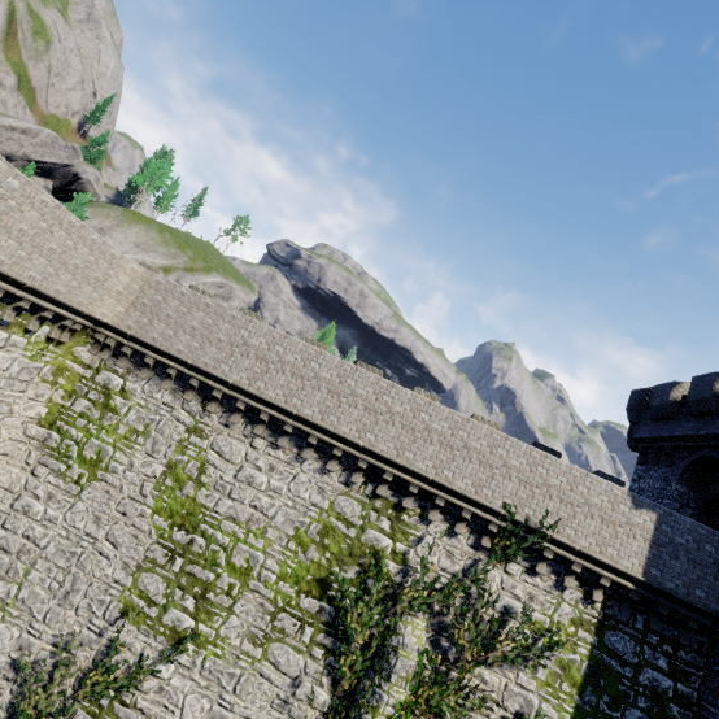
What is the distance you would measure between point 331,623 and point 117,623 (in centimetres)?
713

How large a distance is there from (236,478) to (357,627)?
638cm

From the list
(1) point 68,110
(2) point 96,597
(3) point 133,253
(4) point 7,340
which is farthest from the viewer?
(1) point 68,110

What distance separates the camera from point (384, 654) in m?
13.8

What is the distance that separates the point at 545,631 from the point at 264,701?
31.0 ft

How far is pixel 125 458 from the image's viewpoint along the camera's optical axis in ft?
51.4

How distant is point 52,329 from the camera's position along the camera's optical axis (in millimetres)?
15011

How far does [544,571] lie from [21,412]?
1932cm

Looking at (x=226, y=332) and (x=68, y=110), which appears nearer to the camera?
(x=226, y=332)

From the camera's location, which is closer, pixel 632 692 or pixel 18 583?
pixel 632 692

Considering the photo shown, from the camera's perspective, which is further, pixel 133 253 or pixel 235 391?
pixel 133 253

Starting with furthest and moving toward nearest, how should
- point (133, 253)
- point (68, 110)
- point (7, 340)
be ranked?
point (68, 110) → point (133, 253) → point (7, 340)

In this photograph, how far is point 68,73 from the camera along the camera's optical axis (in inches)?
2693

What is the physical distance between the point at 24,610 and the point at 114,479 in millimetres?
4786

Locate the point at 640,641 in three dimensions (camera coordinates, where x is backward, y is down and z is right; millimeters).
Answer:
(-14127, 9349, 9364)

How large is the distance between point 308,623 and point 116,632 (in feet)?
20.1

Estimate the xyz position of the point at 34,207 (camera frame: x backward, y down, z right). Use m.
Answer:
(-11.89, -4.39, -9.29)

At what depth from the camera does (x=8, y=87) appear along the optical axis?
55.8m

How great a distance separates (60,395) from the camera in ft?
52.9

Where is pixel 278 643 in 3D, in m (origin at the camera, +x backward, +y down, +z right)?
(-14.34, 9.32, -2.66)

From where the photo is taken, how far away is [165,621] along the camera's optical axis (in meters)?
14.5

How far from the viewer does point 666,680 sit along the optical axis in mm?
13888

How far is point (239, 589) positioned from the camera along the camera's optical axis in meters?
14.7
